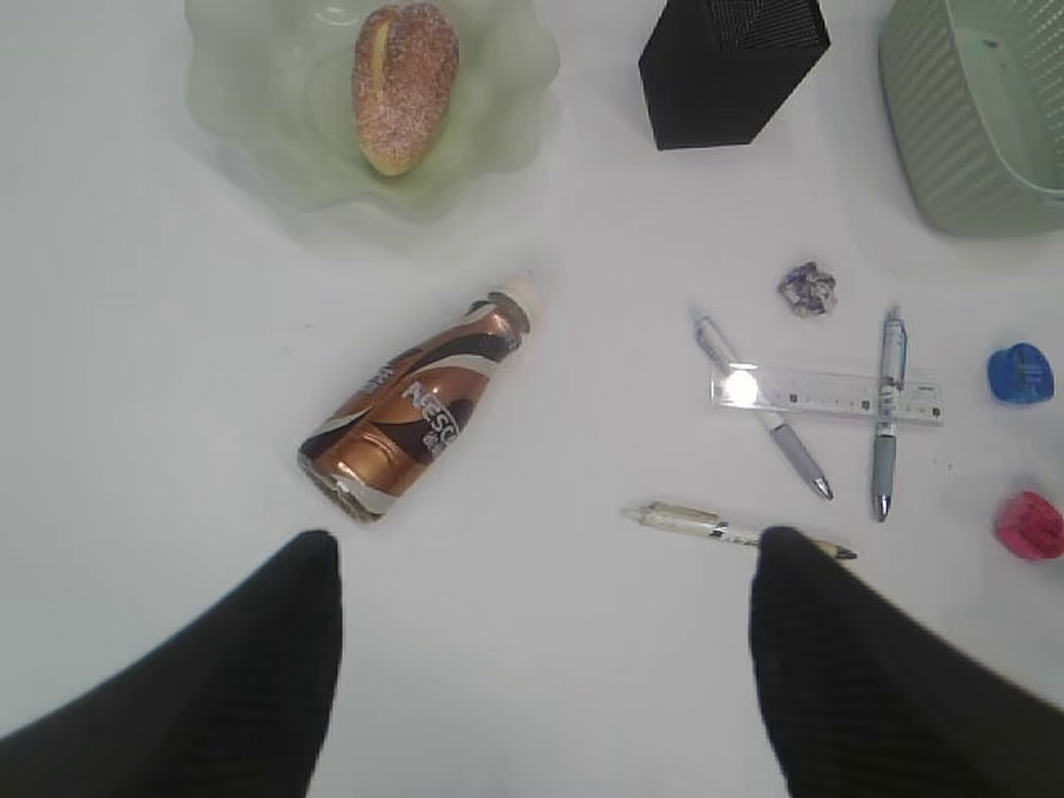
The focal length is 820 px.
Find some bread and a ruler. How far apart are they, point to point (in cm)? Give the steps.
Bread: at (408, 42), depth ≈ 48.0 cm
Ruler: at (748, 386), depth ≈ 52.7 cm
Gap across the image ≈ 29.2 cm
Depth gap = 52.7 − 48.0 = 4.7 cm
Straight-line distance = √(gap across the image² + depth gap²) = √(29.2² + 4.7²) = 29.6 cm
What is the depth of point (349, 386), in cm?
48.3
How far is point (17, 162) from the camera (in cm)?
48.4
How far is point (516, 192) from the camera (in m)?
0.539
